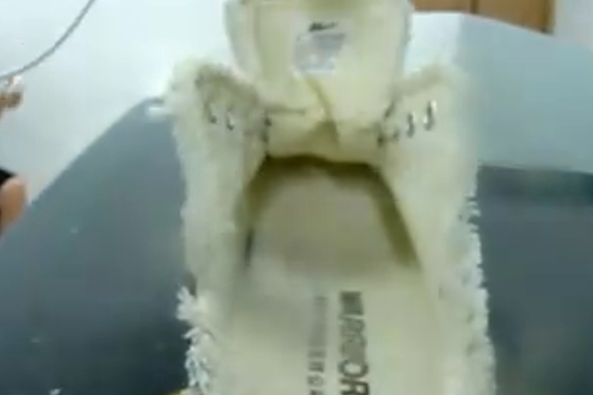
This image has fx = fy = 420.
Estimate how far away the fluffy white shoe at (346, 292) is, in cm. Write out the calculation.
Actual span ≈ 8.1 cm
Edges: (178, 305), (482, 282)
Span in pixels = √((482 − 178)² + (305 − 282)²) = 305 px
Distance = focal length × actual span / span in pixels = 420 × 8.1 / 305 = 11.2 cm
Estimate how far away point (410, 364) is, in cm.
11.9
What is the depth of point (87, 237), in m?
0.22
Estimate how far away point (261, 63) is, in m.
0.15
